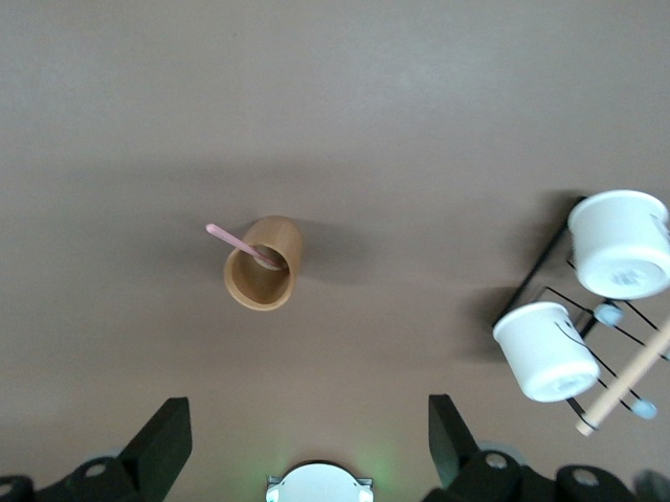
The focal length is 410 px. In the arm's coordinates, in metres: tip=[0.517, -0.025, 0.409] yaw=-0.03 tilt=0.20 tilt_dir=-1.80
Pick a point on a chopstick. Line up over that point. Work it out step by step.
Chopstick: at (241, 244)
Spot straight below the gripper: (338, 204)
Error right in the picture ≈ -0.096 m
Error up in the picture ≈ -0.012 m
Picture right, in the arm's axes = (cos(yaw), sin(yaw)) = (cos(-0.03), sin(-0.03)) = (1.000, -0.030)
Picture up, in the arm's axes = (-sin(yaw), cos(yaw)) = (0.030, 1.000)
Move = error right × picture right + error up × picture up = -0.096 × (1.000, -0.030) + (-0.012) × (0.030, 1.000) = (-0.096, -0.009) m
Target = tip + move = (0.517, -0.025) + (-0.096, -0.009) = (0.421, -0.034) m
Length of the move = √((-0.096)² + (-0.009)²) = 0.096 m
Lined up before the move (within 0.02 m)? 0.096 ≥ 0.02, so no
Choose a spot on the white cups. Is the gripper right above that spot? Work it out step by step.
White cups: at (544, 350)
Spot straight below the gripper: (338, 204)
Error right in the picture ≈ 0.236 m
Error up in the picture ≈ -0.140 m
Picture right, in the arm's axes = (cos(yaw), sin(yaw)) = (cos(-0.03), sin(-0.03)) = (1.000, -0.030)
Picture up, in the arm's axes = (-sin(yaw), cos(yaw)) = (0.030, 1.000)
Move = error right × picture right + error up × picture up = 0.236 × (1.000, -0.030) + (-0.140) × (0.030, 1.000) = (0.232, -0.147) m
Target = tip + move = (0.517, -0.025) + (0.232, -0.147) = (0.749, -0.172) m
Length of the move = √(0.232² + (-0.147)²) = 0.275 m
Lined up (within 0.02 m)? 0.275 ≥ 0.02, so no
